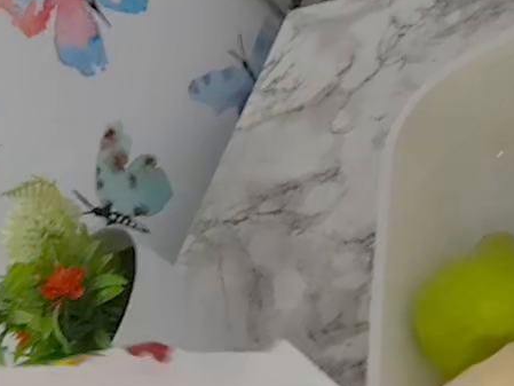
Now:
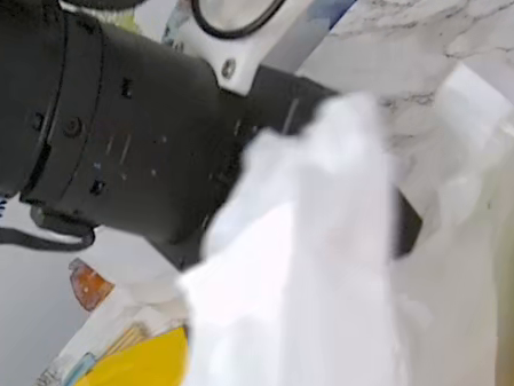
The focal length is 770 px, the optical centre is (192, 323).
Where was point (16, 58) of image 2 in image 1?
moved
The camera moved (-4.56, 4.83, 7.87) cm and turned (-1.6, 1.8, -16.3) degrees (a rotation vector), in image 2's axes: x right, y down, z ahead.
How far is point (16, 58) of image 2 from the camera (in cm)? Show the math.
Same point in image 1: it moved, so can't triangulate
Depth by eye ≈ 17.4 cm
